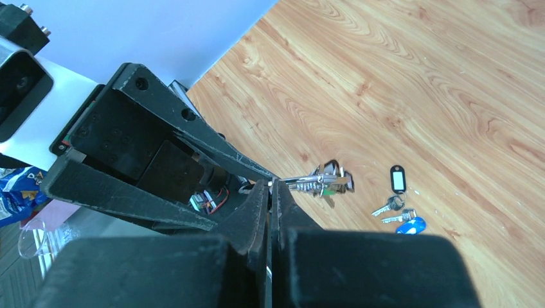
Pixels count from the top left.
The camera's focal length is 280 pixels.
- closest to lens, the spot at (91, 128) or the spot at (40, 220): the spot at (91, 128)
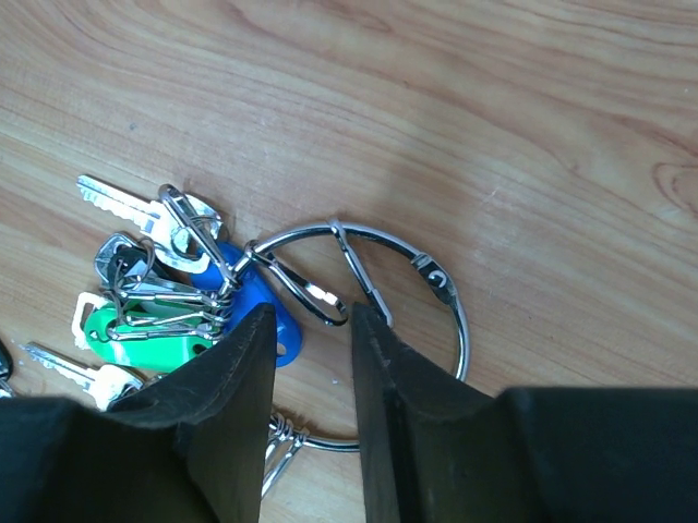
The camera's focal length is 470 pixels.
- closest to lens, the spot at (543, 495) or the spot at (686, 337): the spot at (543, 495)
